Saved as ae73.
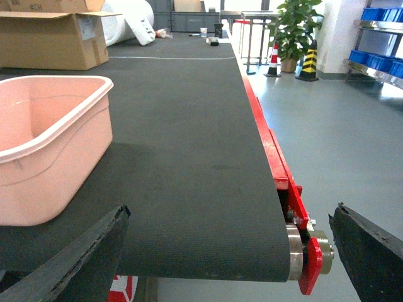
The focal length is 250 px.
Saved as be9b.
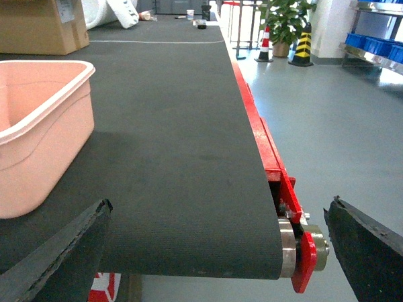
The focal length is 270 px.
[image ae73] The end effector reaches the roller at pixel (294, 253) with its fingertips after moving 122 mm right, 245 mm down and 178 mm forward.
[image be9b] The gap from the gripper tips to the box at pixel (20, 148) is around 320 mm.
